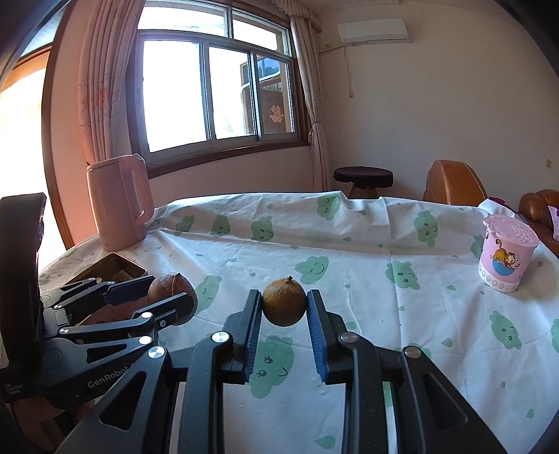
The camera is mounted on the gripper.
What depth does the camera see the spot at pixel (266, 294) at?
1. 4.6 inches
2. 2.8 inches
1. 4.6 inches
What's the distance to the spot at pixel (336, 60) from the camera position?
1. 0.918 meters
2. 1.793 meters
2. 1.793 meters
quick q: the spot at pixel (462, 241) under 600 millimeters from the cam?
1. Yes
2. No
1. Yes
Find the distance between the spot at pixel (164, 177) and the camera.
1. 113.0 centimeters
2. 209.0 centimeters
1. 113.0 centimeters
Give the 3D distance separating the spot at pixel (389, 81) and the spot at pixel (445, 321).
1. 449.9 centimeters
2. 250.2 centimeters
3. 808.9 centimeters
2. 250.2 centimeters
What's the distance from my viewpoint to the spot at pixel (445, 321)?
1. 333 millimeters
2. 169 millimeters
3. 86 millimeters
2. 169 millimeters
